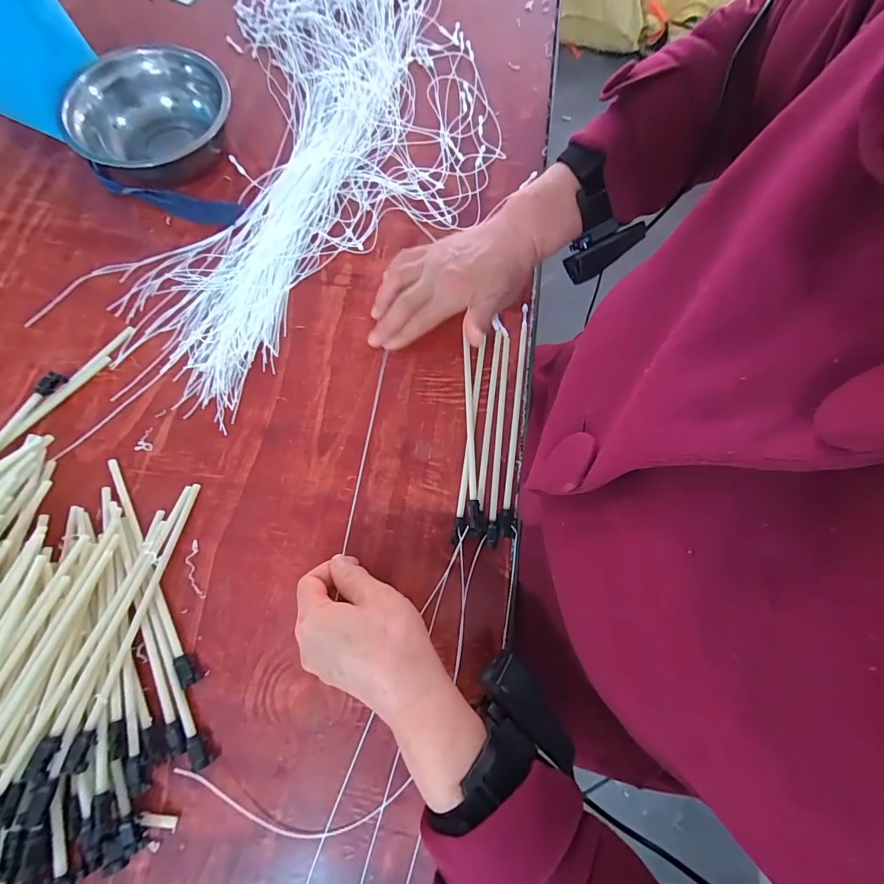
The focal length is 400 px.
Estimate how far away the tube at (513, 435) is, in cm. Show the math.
Edges: (523, 304), (506, 536)
Real size ≈ 21.7 cm
Size in pixels = √((523 - 506)² + (536 - 304)²) = 233 px
Distance = focal length × real size / size in pixels = 400 × 21.7 / 233 = 37.3 cm
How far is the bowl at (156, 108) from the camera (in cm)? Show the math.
Edges: (60, 116), (228, 116)
Real size ≈ 18.2 cm
Size in pixels = 228 - 60 = 168 px
Distance = focal length × real size / size in pixels = 400 × 18.2 / 168 = 43.3 cm
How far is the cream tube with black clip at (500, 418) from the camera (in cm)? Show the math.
Edges: (501, 323), (494, 546)
Real size ≈ 20.4 cm
Size in pixels = √((501 - 494)² + (546 - 323)²) = 223 px
Distance = focal length × real size / size in pixels = 400 × 20.4 / 223 = 36.6 cm
